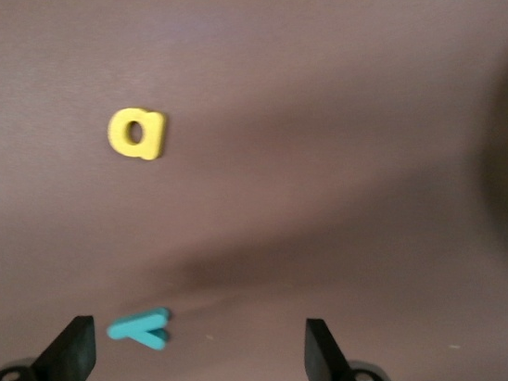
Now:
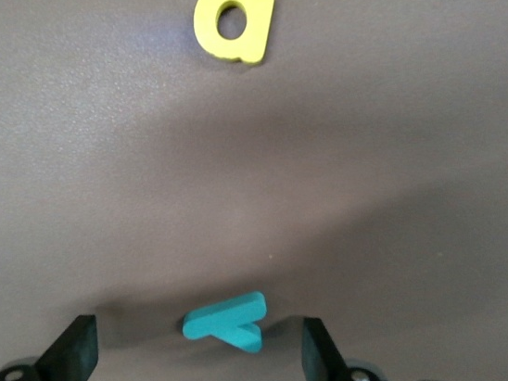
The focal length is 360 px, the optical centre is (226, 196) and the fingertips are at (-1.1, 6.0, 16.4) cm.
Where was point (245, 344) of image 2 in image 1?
[152, 344]
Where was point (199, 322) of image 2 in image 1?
[119, 327]
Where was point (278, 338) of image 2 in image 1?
[177, 340]
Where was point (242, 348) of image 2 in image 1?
[150, 346]
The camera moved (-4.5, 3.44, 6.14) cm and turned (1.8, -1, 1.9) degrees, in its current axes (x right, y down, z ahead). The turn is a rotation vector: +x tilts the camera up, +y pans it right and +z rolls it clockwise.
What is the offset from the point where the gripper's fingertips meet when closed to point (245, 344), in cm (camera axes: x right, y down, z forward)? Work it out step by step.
Same point in image 1: (152, 344)
Lens distortion: small
Without the rotation = (152, 344) rotated by (-1.8, 1, -1.9) degrees = (163, 359)
Parallax in x = 163 - 245 = -82 px
Pixels from centre = 163 - 226 = -63 px
Depth = (focal length × move right - pixels from centre × move ahead) / parallax = (360 × (-4.5) - (-63) × 6.14) / (-82) = (-1620 - (-386.82)) / (-82) = -1233.18 / (-82) = 15.0 cm
Right of the camera = (x - centre x) × depth / focal length = (245 - 226) × 15.0 / 360 = 0.8 cm
Down from the camera = (y - centre y) × depth / focal length = (344 - 196) × 15.0 / 360 = 6.2 cm
From the fingertips = (right, down, depth) - fingertips = (0.8, 6.2, 15.0) - (-1.1, 6.0, 16.4) = (1.9, 0.2, -1.4) cm
Between the fingers? yes
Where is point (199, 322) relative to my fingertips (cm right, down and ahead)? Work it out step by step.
Same point in image 1: (119, 327)
Lens distortion: small
Without the rotation = (119, 327) rotated by (-1.8, 1, -1.9) degrees = (129, 343)
Parallax in x = 129 - 199 = -70 px
Pixels from centre = 129 - 226 = -97 px
Depth = (focal length × move right - pixels from centre × move ahead) / parallax = (360 × (-4.5) - (-97) × 6.14) / (-70) = (-1620 - (-595.58)) / (-70) = -1024.42 / (-70) = 14.6 cm
Right of the camera = (x - centre x) × depth / focal length = (199 - 226) × 14.6 / 360 = -1.1 cm
Down from the camera = (y - centre y) × depth / focal length = (322 - 196) × 14.6 / 360 = 5.1 cm
From the fingertips = (right, down, depth) - fingertips = (-1.1, 5.1, 14.6) - (-1.1, 6.0, 16.4) = (0.0, -0.9, -1.8) cm
Between the fingers? maybe
